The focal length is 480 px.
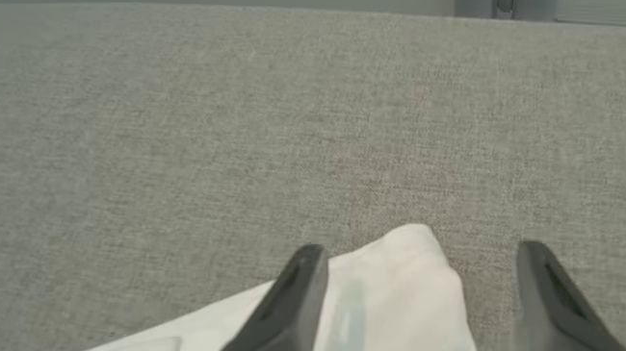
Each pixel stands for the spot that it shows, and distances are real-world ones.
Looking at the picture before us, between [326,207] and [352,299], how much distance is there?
0.03 m

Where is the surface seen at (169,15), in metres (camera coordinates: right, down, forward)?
(-0.062, -0.071, 0.232)

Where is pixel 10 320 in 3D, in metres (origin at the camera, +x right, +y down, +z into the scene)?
(-0.091, 0.045, 0.157)

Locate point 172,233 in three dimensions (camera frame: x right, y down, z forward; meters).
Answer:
(-0.044, 0.019, 0.160)

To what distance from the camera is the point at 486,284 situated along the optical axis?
0.13 metres

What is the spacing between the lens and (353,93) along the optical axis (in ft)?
0.58

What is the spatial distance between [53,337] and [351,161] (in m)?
0.10

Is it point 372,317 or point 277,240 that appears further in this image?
point 277,240

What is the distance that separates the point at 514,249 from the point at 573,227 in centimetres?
2.0

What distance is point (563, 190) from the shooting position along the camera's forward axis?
137 millimetres

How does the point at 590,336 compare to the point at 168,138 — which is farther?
the point at 168,138

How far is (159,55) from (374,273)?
0.14m

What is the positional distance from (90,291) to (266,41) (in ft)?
0.38

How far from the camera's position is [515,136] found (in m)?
0.15

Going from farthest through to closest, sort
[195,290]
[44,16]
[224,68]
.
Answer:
[44,16] > [224,68] > [195,290]

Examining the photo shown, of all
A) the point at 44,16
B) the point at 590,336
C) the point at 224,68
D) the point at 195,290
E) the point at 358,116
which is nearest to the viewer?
the point at 590,336

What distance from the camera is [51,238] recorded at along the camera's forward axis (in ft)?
0.56

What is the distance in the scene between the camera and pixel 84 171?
0.601 ft

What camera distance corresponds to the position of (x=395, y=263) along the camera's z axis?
13.4 centimetres

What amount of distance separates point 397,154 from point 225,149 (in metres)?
0.06

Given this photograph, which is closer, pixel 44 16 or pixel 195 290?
pixel 195 290

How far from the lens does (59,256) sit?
165 mm

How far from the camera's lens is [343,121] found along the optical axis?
0.17m
